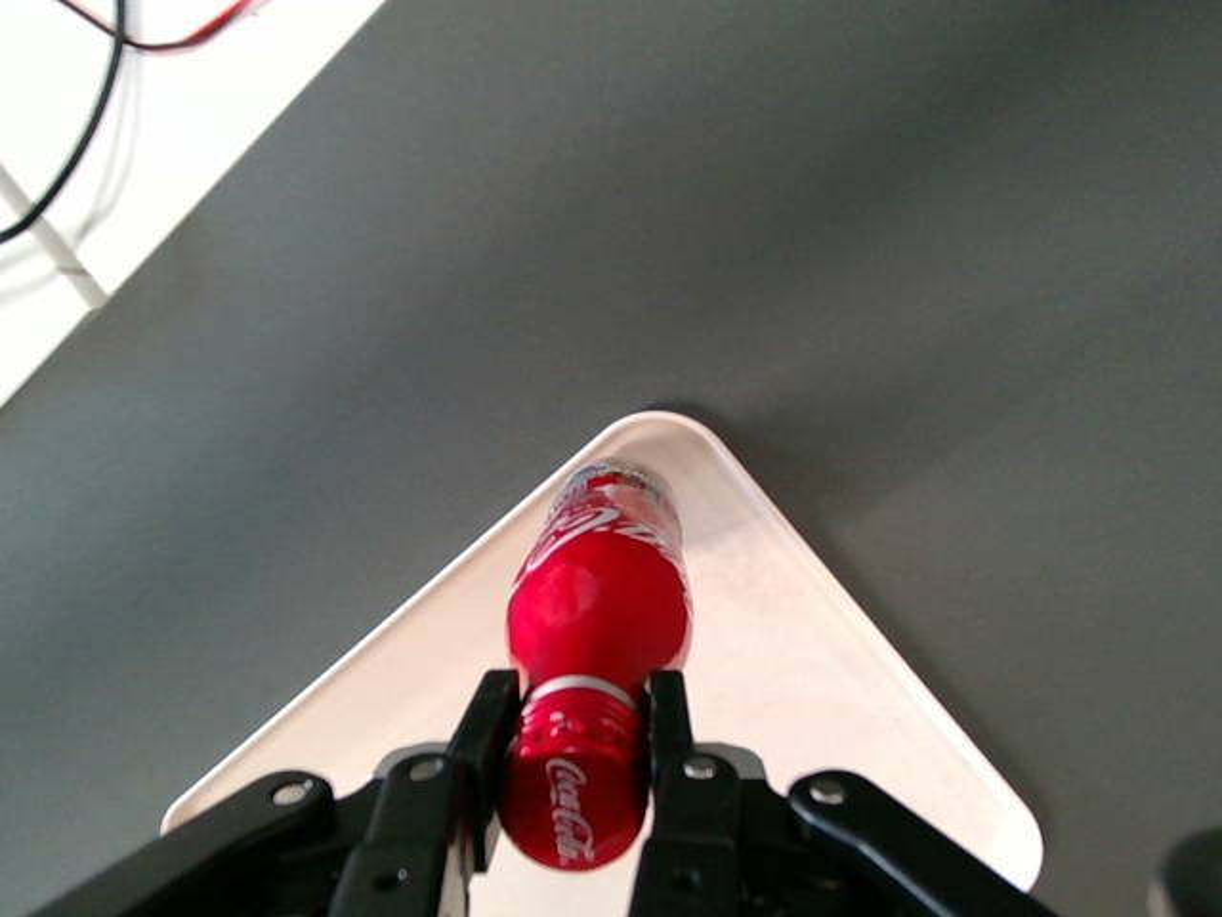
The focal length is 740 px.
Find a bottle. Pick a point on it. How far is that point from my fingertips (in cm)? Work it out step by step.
Where the fingertips would meet: at (573, 712), depth ≈ 15.5 cm
Bottle: at (600, 606), depth ≈ 15.6 cm
Ahead = object depth - fingertip depth = 15.6 - 15.5 = 0.1 cm
Right of the fingertips ≈ 0.6 cm
Down from the fingertips ≈ -2.2 cm
Distance = sqrt(ahead^2 + right^2 + down^2) = sqrt(0.1^2 + 0.6^2 + (-2.2)^2) = 2.3 cm
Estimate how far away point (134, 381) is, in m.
0.35
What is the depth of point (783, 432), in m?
0.30
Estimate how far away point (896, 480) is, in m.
0.29
